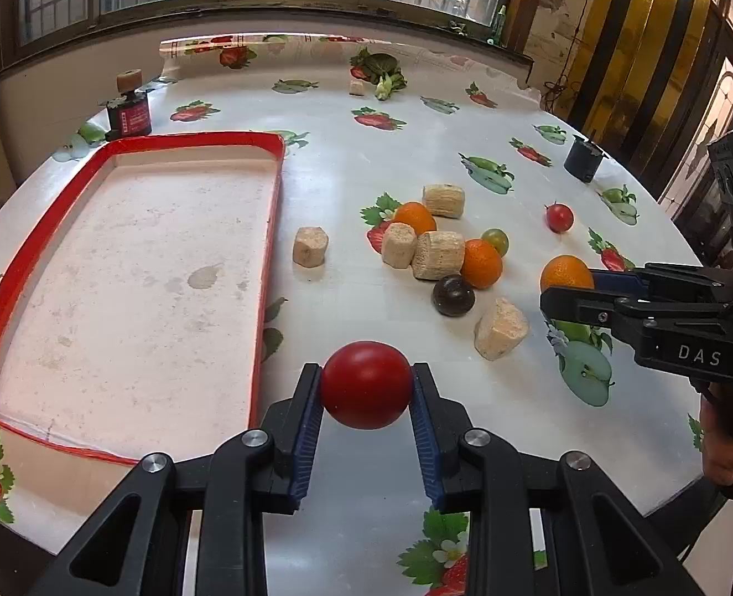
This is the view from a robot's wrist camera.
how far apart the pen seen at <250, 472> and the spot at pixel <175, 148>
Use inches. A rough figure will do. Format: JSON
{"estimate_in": null}
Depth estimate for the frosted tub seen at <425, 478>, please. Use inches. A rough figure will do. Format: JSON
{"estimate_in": null}
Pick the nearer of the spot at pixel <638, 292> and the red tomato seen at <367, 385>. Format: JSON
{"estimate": "red tomato seen at <367, 385>"}
